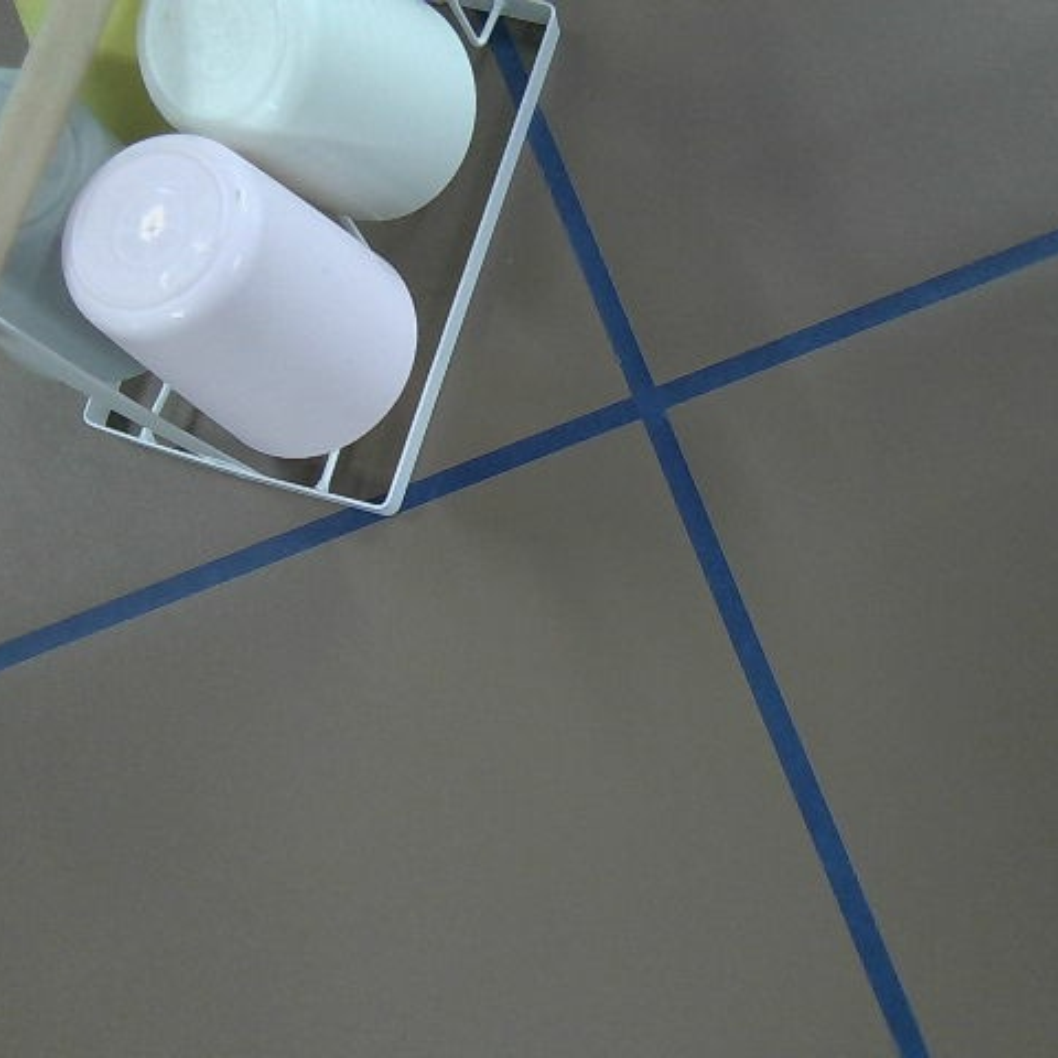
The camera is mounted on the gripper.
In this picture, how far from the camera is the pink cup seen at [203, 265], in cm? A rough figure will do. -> That's 26 cm.
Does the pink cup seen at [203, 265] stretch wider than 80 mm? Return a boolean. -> False
